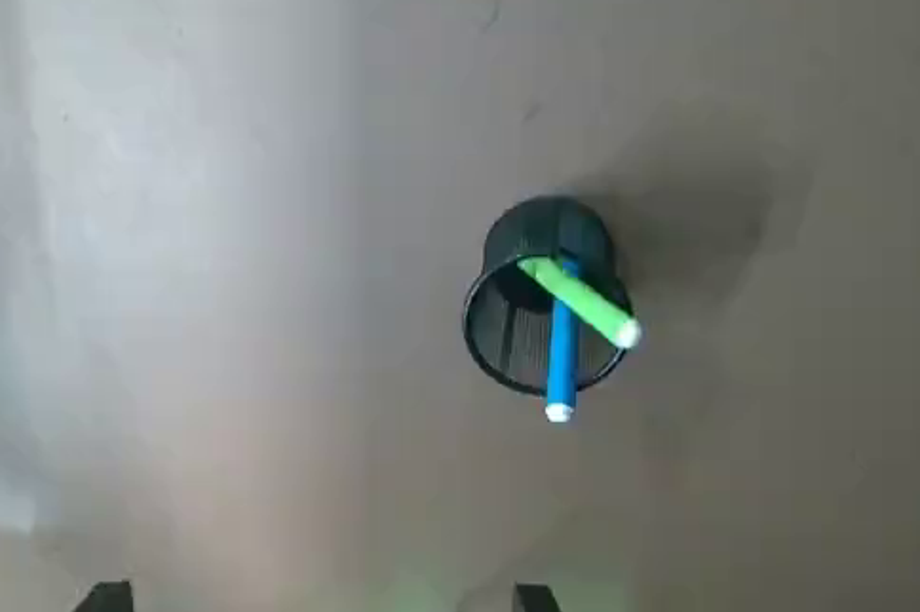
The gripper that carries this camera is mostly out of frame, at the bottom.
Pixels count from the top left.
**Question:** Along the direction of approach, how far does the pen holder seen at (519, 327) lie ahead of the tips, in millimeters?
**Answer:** Approximately 329mm

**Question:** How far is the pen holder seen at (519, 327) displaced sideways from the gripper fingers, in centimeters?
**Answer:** 10.6cm to the right

